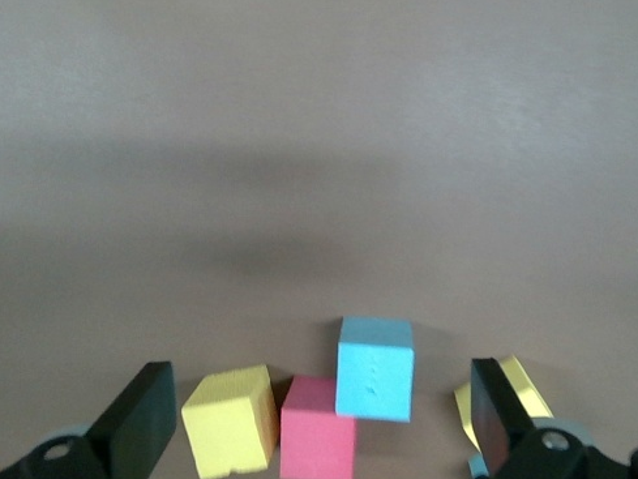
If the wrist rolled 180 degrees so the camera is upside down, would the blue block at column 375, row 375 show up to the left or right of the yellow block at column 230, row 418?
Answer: left
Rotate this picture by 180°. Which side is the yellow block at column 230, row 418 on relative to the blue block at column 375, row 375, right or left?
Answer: right
